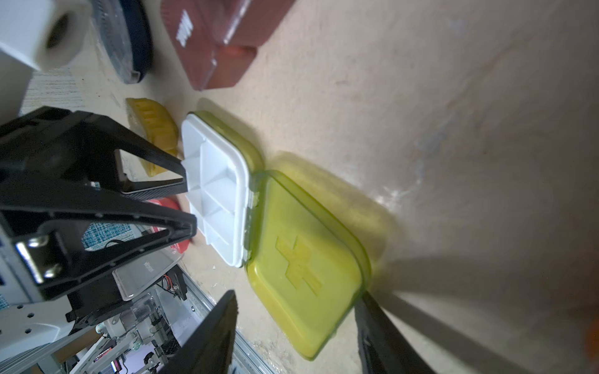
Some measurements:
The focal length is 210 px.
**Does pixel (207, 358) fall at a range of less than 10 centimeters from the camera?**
Yes.

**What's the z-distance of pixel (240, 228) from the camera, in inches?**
5.0 inches.

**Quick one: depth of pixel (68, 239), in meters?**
0.114 meters.

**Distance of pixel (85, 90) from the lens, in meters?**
0.420 meters.

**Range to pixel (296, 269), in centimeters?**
11.2 centimeters.

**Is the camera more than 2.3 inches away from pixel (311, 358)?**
Yes.

